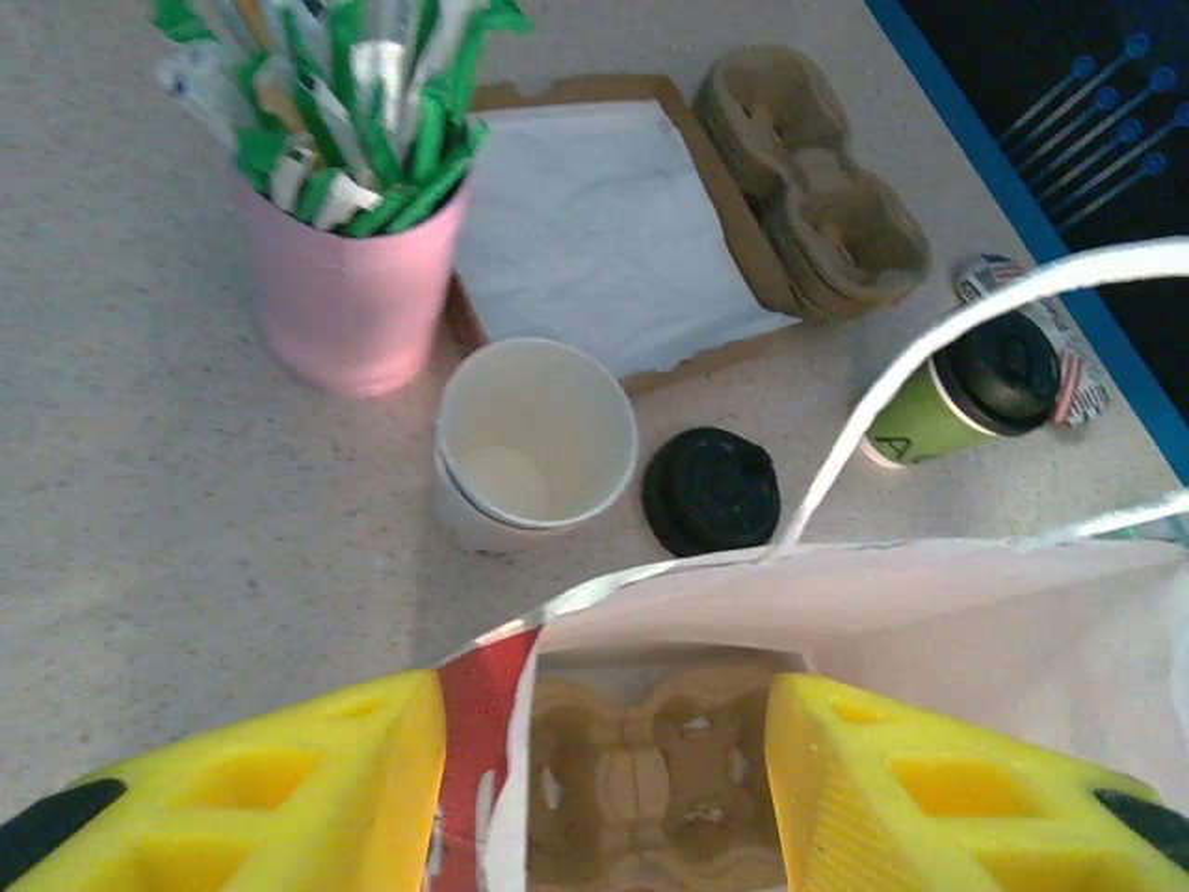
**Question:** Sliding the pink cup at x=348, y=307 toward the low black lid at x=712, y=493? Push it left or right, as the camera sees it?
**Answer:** right

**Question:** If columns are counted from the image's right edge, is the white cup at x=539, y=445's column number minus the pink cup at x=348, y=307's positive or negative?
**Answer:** negative

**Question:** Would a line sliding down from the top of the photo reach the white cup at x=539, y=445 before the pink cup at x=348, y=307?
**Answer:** no

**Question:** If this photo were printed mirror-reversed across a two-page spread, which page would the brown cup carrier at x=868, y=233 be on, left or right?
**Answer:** left

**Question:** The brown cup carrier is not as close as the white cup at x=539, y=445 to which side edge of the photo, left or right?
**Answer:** left

